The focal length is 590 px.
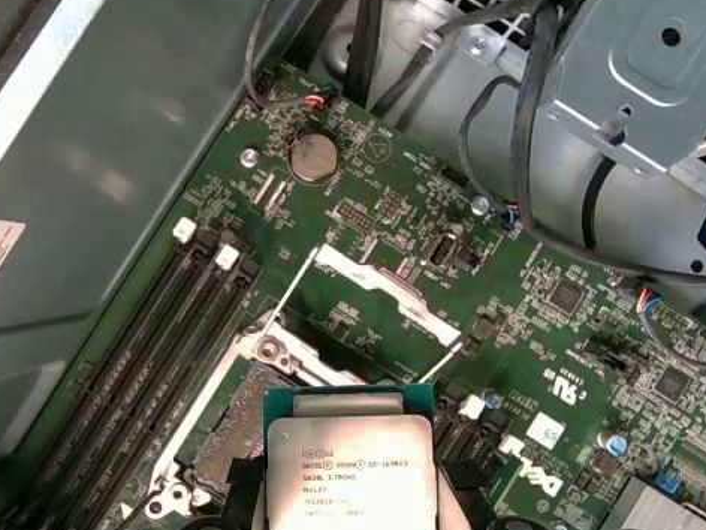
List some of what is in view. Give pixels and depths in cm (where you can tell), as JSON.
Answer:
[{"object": "green board", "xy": [558, 333], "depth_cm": 25.8}, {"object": "cpu cover", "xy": [386, 289]}]

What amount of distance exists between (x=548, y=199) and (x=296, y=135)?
11.6 centimetres

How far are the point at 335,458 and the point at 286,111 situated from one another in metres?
0.156

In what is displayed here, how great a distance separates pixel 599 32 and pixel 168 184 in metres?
0.164

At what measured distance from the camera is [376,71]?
0.890 feet

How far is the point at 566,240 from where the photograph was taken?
25.1 cm

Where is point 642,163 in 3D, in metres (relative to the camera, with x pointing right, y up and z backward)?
(0.086, 0.030, -0.180)

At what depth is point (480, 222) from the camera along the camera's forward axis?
257 millimetres

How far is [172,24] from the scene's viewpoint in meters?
0.156

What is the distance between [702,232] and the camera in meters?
0.234

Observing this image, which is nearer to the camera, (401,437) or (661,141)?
(401,437)

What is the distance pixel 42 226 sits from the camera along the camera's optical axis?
0.510 feet

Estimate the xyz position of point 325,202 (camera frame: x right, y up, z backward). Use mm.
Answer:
(-12, 27, -253)

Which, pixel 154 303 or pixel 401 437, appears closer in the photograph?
pixel 401 437

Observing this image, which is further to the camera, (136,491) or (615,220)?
(615,220)

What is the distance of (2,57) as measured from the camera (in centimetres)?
10.1

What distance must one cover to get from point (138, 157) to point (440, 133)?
0.139 m

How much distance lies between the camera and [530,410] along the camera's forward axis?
0.844 feet
